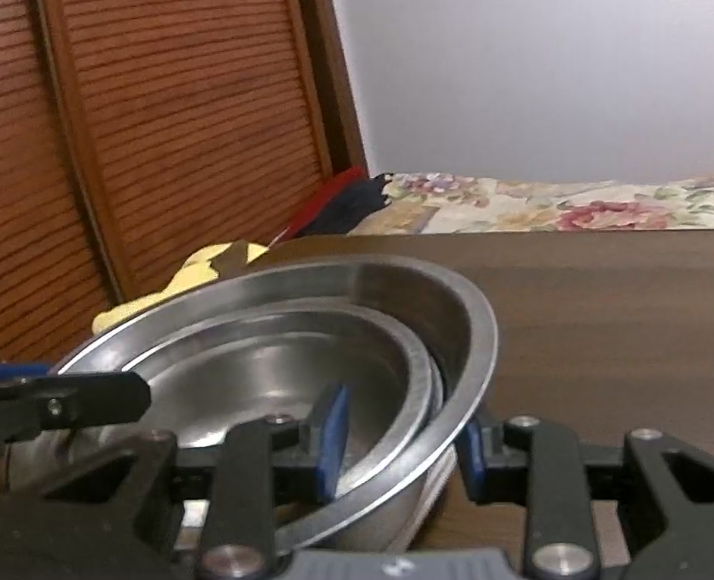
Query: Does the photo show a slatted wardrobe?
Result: Yes.
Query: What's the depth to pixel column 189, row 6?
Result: 1.042 m.
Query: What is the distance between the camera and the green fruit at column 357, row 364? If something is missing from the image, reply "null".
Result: null
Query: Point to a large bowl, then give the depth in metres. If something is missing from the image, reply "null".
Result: column 474, row 328, 0.149 m
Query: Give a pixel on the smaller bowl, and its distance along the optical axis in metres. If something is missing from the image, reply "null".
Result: column 277, row 366, 0.215 m
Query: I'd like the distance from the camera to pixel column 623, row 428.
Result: 0.238 m.
